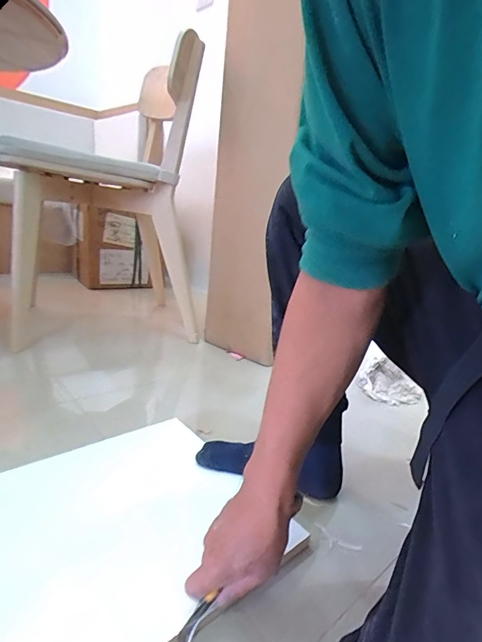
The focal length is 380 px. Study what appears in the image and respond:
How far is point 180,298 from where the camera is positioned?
114.6 cm

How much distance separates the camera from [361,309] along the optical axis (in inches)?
13.28

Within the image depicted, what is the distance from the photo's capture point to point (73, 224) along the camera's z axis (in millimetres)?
1706

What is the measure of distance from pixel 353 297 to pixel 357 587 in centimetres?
35.4

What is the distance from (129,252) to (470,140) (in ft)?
5.211

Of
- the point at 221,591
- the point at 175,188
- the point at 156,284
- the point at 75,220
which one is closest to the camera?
the point at 221,591

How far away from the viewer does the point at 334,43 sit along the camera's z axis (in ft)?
0.769

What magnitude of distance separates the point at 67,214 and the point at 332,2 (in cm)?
163.6

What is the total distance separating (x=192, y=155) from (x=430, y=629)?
1.108m

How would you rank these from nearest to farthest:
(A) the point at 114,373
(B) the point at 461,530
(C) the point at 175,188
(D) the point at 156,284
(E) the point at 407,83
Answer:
(E) the point at 407,83
(B) the point at 461,530
(C) the point at 175,188
(A) the point at 114,373
(D) the point at 156,284

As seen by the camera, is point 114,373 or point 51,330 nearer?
point 51,330

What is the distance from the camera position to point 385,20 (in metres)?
0.206

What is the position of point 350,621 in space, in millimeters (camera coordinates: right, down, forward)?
(119, 327, 405)

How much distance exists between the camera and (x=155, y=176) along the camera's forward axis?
1.049 metres

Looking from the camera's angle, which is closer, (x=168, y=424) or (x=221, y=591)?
(x=221, y=591)

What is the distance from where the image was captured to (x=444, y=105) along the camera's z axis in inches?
7.99

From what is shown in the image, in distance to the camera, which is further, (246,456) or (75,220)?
(75,220)

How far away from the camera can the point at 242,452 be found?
1.968 ft

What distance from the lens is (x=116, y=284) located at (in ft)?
5.564

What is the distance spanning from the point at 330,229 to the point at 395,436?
2.364 ft

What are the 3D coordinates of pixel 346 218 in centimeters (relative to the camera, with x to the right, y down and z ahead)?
(7.8, -7.5, 28.2)

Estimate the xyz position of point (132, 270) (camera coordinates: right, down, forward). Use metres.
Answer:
(-0.467, -0.217, 1.685)

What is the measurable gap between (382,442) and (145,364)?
93.5 centimetres
